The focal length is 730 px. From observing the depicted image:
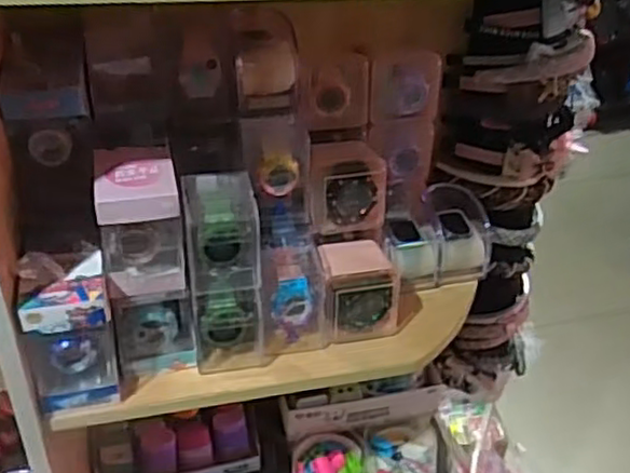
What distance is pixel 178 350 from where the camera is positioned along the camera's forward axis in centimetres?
69.0

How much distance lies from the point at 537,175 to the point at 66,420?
1.899 feet

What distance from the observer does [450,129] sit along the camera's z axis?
868mm

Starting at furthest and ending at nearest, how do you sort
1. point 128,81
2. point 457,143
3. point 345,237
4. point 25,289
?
1. point 457,143
2. point 345,237
3. point 128,81
4. point 25,289

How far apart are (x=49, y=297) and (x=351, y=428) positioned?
1.581 ft

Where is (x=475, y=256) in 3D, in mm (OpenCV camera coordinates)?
(178, 22, 803)

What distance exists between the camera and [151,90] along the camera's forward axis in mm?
687

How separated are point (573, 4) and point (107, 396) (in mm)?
613

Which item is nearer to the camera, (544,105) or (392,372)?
(392,372)

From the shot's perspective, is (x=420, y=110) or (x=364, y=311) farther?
(x=420, y=110)

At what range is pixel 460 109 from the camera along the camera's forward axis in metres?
0.852

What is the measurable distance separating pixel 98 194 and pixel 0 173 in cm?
7.8

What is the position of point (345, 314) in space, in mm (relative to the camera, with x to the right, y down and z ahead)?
(30, 75, 696)

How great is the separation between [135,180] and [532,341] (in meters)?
0.713

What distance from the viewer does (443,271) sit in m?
0.794

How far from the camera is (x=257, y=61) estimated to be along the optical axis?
2.379 feet

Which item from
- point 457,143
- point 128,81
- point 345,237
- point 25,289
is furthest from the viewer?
point 457,143

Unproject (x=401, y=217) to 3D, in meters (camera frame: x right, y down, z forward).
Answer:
(0.097, -0.021, 0.810)

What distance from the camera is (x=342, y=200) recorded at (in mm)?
717

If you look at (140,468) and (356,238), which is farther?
(140,468)

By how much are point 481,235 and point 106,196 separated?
41.8 centimetres

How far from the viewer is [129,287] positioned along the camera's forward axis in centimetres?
62.2

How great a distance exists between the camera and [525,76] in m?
0.794
